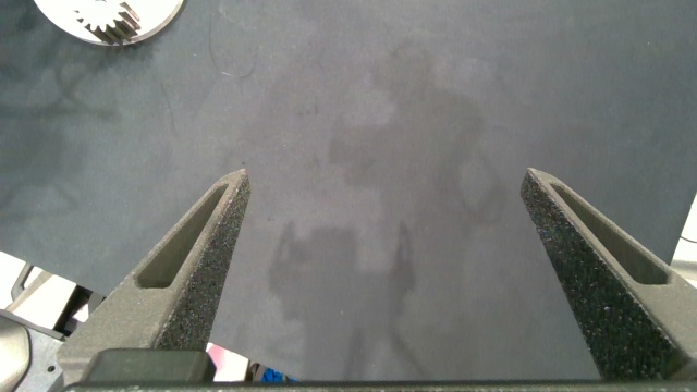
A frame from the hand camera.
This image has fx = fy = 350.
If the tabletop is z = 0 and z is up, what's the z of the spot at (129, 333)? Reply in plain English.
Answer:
The spot at (129, 333) is 26.0 cm above the tabletop.
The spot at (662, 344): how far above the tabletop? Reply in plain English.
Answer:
Relative to the tabletop, the height of the spot at (662, 344) is 26.7 cm.
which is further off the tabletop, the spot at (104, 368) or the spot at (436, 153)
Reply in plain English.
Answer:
The one that's higher is the spot at (104, 368).
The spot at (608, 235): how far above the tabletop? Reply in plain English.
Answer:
Measured up from the tabletop, the spot at (608, 235) is at 24.3 cm.
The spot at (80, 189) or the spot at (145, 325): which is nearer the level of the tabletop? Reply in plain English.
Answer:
The one that's lower is the spot at (80, 189).
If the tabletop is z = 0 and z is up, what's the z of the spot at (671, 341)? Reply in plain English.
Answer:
Measured up from the tabletop, the spot at (671, 341) is at 26.8 cm.
